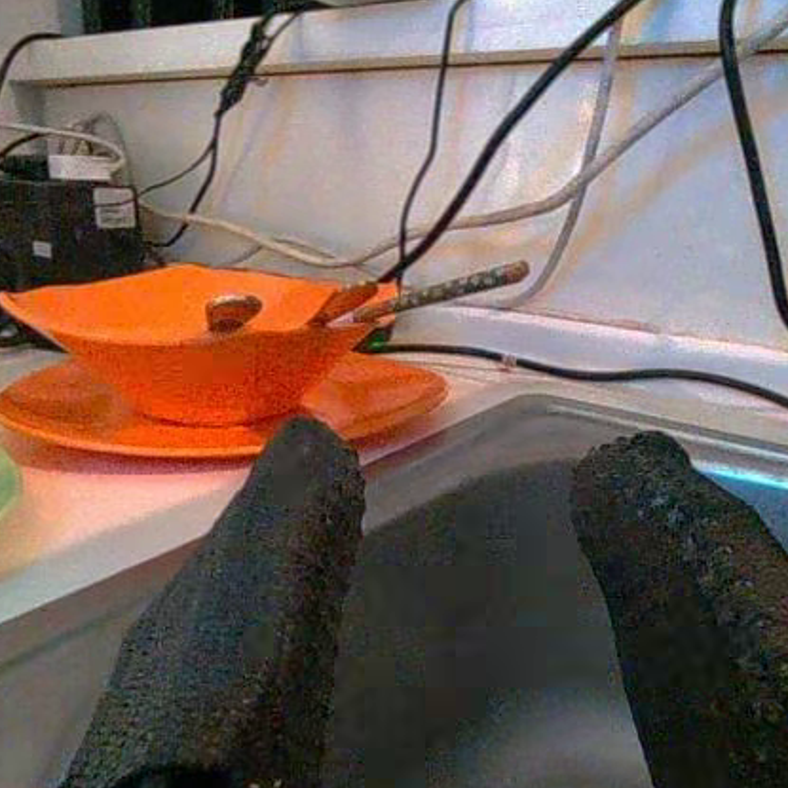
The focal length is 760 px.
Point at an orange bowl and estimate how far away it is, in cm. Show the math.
Pixel: (152, 348)
Opposite edges: (33, 328), (339, 360)
Size in the image = sqrt((339 - 33)**2 + (360 - 328)**2) = 308 px
Physical size ~ 13.7 cm
Depth = focal length * physical size / size in the image = 760 * 13.7 / 308 = 33.8 cm
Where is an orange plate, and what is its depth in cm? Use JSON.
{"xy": [59, 405], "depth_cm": 38.7}
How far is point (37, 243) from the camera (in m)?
0.632
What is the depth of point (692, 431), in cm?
39.9
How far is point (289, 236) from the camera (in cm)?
62.8
